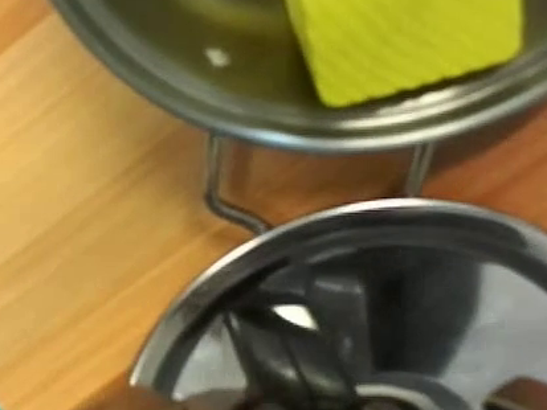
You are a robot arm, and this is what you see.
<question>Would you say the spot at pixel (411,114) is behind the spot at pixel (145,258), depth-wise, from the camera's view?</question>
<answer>No.</answer>
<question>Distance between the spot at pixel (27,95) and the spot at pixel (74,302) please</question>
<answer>Approx. 4.0 cm.</answer>
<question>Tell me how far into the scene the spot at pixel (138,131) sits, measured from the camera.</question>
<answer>Approx. 17.7 cm.</answer>
